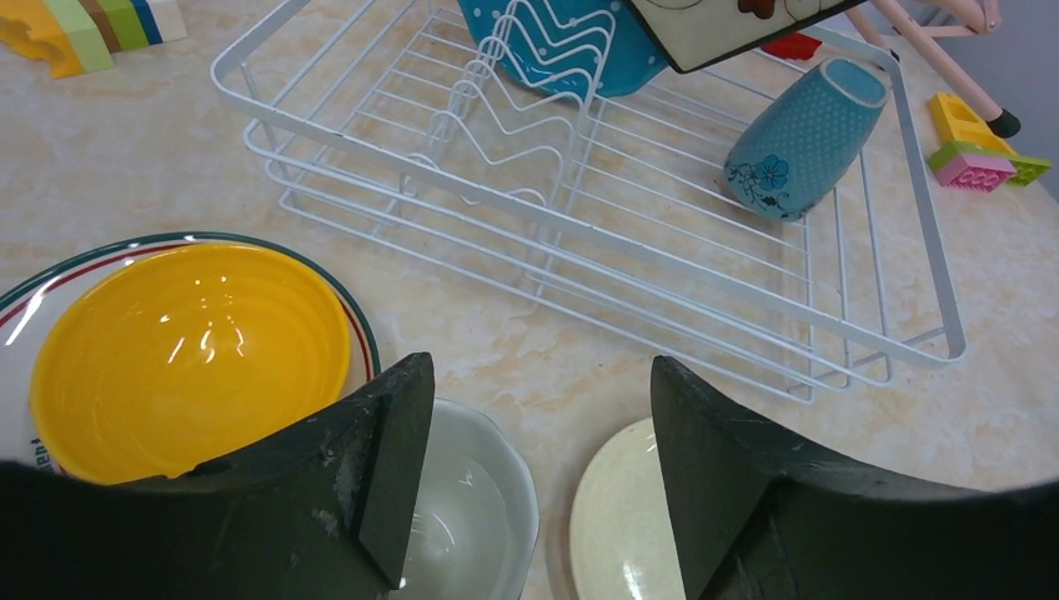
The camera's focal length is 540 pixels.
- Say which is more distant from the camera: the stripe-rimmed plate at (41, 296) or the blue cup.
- The blue cup sits farther back.
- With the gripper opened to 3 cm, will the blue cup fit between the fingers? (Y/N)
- N
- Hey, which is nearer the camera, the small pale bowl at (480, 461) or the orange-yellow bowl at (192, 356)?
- The small pale bowl, it seems.
